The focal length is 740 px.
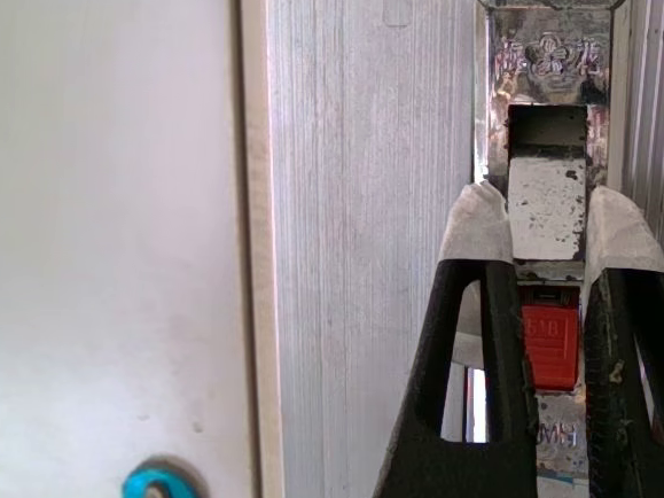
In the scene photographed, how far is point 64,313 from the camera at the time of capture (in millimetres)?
429

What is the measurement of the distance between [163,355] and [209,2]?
0.18m

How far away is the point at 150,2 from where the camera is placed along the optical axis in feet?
1.19

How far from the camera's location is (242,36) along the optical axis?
35.7cm

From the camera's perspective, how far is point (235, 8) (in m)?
0.35

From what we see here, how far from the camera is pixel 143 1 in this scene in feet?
1.19

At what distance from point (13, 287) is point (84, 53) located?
0.14 metres

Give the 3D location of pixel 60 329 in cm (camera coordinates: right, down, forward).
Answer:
(-14.3, 4.3, 43.3)

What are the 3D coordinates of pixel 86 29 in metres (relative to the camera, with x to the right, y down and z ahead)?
(-0.113, -0.105, 0.377)

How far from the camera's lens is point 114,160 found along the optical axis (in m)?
0.39

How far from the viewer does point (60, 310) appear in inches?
16.91

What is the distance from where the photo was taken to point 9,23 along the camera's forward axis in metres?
0.39

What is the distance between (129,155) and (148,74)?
43 mm

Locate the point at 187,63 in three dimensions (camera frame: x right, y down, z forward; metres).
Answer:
(-0.066, -0.087, 0.365)

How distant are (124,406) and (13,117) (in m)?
0.16

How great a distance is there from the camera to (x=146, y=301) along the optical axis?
1.346ft
